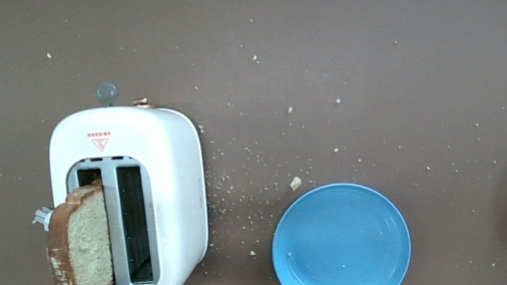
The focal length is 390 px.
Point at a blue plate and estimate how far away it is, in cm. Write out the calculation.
Position in the image: (341, 241)
Endpoints: (273, 249), (410, 249)
Size in pixels = 410 - 273 = 137 px
True size ≈ 19.8 cm
Distance = focal length · true size / size in pixels = 390 · 19.8 / 137 = 56.4 cm
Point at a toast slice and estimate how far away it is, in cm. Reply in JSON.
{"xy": [80, 256], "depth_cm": 35.5}
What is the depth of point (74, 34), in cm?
53.4
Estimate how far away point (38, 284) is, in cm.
58.7
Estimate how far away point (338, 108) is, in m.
0.550
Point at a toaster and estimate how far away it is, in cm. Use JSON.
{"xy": [142, 149], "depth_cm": 39.6}
